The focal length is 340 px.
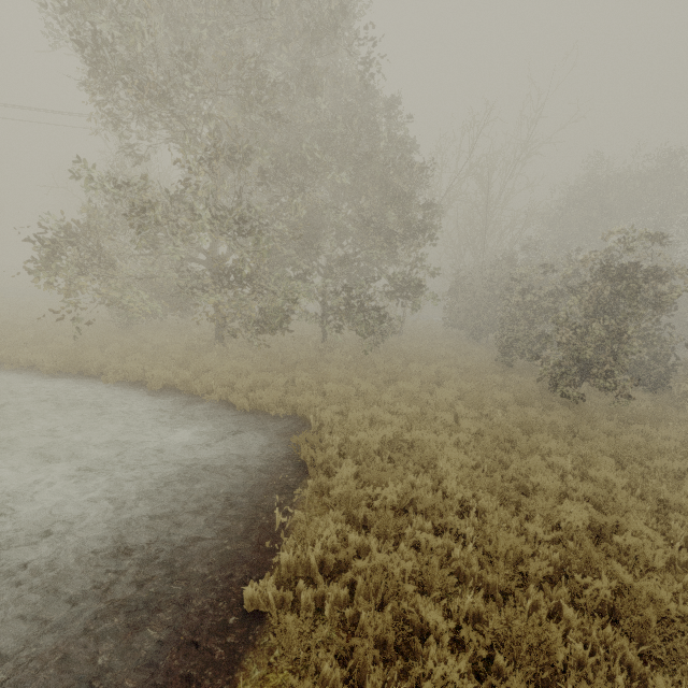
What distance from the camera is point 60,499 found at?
5.69m

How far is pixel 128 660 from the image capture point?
11.2ft

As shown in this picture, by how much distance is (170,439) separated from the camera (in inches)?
312

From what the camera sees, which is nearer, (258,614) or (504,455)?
(258,614)

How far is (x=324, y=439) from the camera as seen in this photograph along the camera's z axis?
307 inches

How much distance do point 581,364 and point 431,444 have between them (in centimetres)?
683

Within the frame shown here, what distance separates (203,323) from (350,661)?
2005 cm

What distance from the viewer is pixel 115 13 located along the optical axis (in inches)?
305

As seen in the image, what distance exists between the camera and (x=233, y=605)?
4039 millimetres

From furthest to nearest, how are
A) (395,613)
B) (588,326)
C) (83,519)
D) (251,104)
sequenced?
(588,326) → (251,104) → (83,519) → (395,613)

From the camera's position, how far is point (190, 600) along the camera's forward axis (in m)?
4.07

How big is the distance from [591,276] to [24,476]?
49.1 feet

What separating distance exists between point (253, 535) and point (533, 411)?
9013 millimetres

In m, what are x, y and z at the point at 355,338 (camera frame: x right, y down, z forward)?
(0.66, -0.35, 20.16)

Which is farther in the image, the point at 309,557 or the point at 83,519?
the point at 83,519

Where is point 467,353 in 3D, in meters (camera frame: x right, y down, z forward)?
(6.98, 0.52, 19.52)

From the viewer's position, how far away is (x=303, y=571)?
176 inches

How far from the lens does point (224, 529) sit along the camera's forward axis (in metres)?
5.23

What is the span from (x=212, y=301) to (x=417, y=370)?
27.7ft

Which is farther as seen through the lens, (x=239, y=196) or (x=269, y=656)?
(x=239, y=196)

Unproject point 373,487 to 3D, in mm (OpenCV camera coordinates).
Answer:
(515, 2501, 5996)

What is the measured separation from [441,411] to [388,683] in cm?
740

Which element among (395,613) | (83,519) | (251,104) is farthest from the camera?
(251,104)
